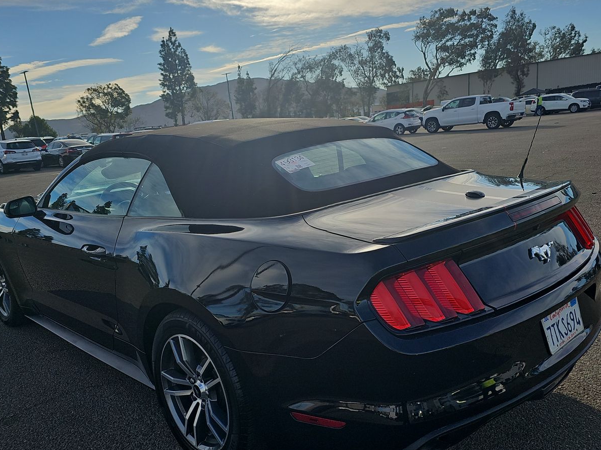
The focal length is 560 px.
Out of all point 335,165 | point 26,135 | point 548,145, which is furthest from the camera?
point 26,135

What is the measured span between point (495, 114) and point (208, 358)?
30.2m

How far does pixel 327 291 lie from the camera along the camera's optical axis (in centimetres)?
199

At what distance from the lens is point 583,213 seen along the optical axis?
277 inches

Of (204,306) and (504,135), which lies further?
(504,135)

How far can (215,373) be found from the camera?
2.47m

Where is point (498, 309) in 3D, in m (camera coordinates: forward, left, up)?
(2.06, -0.73, -0.31)

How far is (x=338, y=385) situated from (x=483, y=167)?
37.7ft

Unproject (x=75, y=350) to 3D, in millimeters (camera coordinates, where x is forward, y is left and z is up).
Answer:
(4117, 1655, -925)

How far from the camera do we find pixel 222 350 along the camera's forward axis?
230 cm

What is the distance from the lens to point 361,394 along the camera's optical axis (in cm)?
196

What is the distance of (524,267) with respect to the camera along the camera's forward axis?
224 cm

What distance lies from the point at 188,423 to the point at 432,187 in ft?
5.52

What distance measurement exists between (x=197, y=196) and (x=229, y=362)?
0.85 m

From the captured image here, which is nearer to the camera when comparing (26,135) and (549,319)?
(549,319)

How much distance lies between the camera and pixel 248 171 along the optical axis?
275cm

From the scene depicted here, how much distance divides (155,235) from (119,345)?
2.63 feet

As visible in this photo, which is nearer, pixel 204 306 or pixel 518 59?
pixel 204 306

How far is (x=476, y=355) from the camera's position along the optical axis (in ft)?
6.48

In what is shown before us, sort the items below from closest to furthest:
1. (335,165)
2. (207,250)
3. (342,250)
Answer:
(342,250), (207,250), (335,165)

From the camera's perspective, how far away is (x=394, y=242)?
6.52 feet

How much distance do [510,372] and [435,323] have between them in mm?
398

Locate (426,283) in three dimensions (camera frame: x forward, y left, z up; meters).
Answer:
(1.98, -0.45, -0.21)
